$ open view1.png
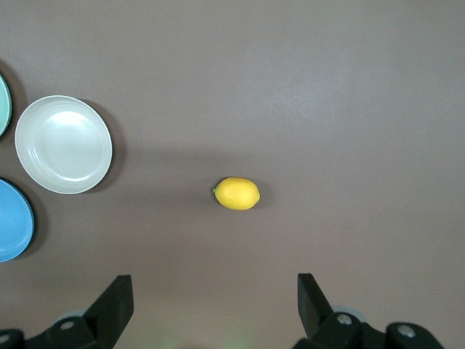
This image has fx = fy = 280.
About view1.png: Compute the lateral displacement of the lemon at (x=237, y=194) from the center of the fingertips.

20 mm right.

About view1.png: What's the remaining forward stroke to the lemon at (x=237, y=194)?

367 mm.

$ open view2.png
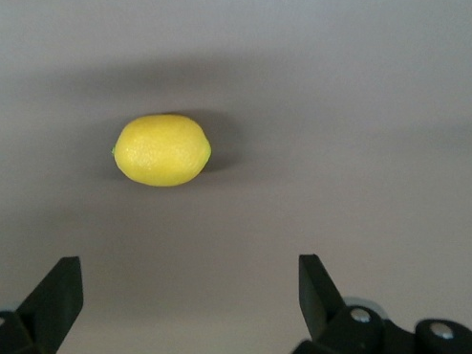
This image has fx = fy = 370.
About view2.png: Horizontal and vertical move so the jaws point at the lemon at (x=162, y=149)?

32 mm left and 22 mm up.

